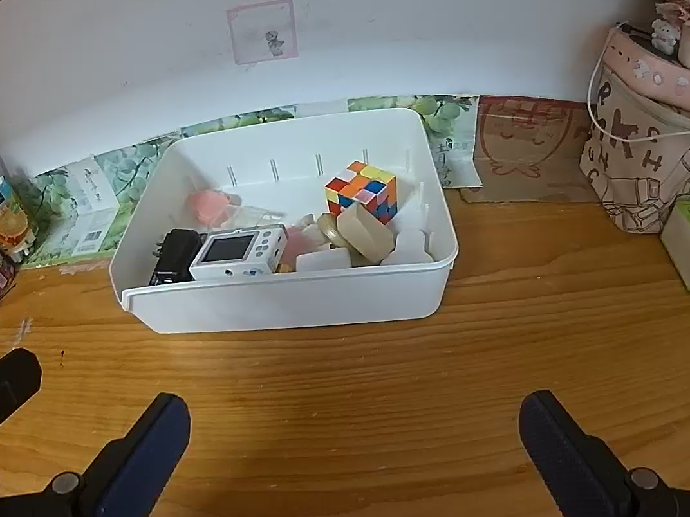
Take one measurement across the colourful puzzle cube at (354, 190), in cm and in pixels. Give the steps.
Physical size ≈ 7.5 cm
Endpoints: (325, 186), (397, 196)
Size in pixels = √((397 − 325)² + (196 − 186)²) = 73 px
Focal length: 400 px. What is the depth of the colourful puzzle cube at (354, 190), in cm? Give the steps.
Depth = focal length × physical size / size in pixels = 400 × 7.5 / 73 = 41.1 cm
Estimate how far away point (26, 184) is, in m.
0.47
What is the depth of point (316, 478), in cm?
27.7
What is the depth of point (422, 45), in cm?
37.2
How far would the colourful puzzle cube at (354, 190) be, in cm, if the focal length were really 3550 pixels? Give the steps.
Depth = focal length × physical size / size in pixels = 3550 × 7.5 / 73 = 364.7 cm
